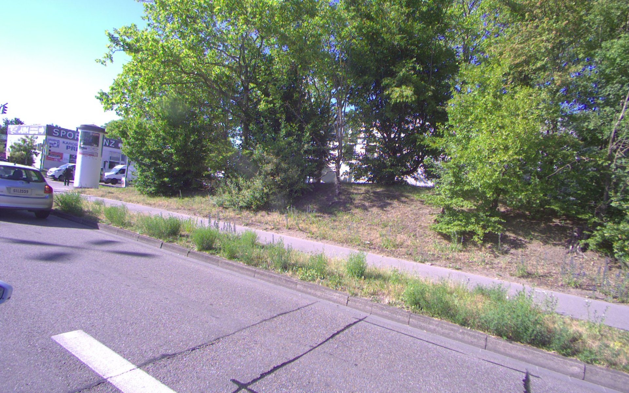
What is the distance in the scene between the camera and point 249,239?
6.81 metres

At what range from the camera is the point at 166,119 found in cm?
1621

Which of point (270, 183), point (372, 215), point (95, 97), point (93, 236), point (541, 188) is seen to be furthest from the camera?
point (95, 97)

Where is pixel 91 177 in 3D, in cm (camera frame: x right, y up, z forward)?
(-1462, 178, 2108)

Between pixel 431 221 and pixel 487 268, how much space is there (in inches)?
114

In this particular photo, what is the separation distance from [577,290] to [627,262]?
138cm

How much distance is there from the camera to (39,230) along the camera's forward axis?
315 inches

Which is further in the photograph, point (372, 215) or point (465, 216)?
point (372, 215)

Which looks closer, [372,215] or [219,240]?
[219,240]

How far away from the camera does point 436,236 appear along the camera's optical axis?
406 inches

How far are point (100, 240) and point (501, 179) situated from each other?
10.3 m

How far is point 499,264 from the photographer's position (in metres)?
8.57

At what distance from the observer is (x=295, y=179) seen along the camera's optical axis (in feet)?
44.5

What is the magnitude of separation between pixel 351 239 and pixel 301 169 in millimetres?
5311

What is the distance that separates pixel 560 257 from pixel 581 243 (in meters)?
0.78

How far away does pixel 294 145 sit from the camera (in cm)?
1548

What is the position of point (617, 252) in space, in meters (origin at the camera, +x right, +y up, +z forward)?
(7.15, -1.08, 7.66)

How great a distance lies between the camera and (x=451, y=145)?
11.5 meters

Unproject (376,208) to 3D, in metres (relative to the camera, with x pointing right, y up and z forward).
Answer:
(2.39, -0.13, 12.85)

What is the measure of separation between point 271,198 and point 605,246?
11140 millimetres

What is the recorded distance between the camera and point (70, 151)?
47.9 meters

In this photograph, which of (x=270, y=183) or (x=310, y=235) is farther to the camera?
(x=270, y=183)

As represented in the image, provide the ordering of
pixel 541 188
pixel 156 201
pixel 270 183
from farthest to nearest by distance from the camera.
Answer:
pixel 156 201 → pixel 270 183 → pixel 541 188
